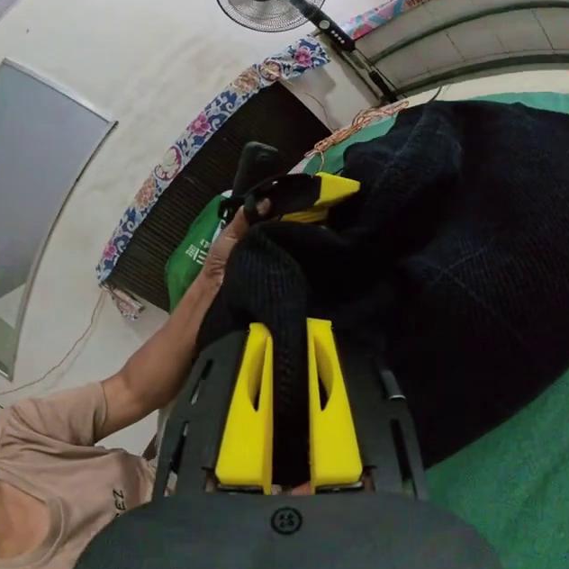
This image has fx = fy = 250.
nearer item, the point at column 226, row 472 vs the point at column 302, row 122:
The point at column 226, row 472.
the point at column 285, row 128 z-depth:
1244 millimeters.
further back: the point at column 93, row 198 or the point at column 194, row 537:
The point at column 93, row 198.
